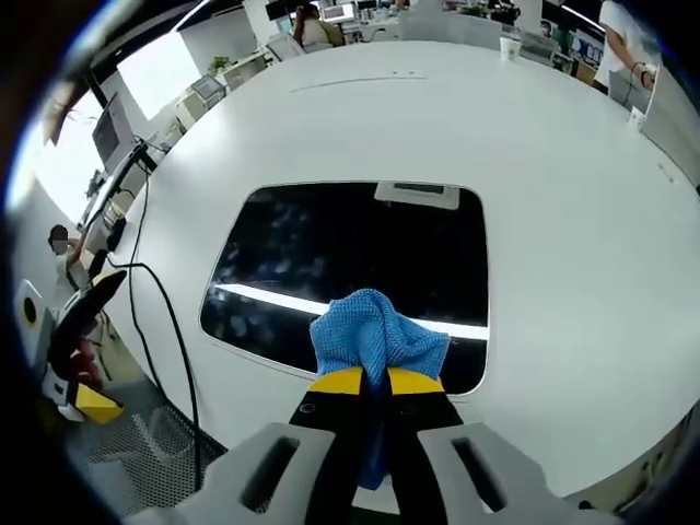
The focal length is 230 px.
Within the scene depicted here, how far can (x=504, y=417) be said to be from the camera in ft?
0.341

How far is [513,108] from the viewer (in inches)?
9.98

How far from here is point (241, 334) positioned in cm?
15.5

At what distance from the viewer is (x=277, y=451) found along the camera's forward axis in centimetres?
4.6

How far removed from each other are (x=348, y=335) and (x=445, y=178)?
162 mm

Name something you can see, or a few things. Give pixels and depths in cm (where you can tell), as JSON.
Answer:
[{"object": "crumpled blue cleaning cloth", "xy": [376, 334], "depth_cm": 11.0}, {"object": "dark rectangular mirror", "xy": [327, 267]}]

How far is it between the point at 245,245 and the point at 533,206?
0.270 meters

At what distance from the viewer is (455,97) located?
0.276m

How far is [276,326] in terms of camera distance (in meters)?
0.153

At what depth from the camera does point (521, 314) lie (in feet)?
0.427

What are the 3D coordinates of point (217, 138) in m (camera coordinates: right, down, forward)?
(-0.309, -0.269, 0.358)

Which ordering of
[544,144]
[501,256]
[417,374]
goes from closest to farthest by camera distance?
1. [417,374]
2. [501,256]
3. [544,144]

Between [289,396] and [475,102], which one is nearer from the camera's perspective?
[289,396]

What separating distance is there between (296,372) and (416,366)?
81 millimetres

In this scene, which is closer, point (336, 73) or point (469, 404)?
point (469, 404)

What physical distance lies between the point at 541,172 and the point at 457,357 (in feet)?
0.724

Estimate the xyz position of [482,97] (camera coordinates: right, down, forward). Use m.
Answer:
(0.204, -0.286, 0.274)

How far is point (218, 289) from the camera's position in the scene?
7.00 inches
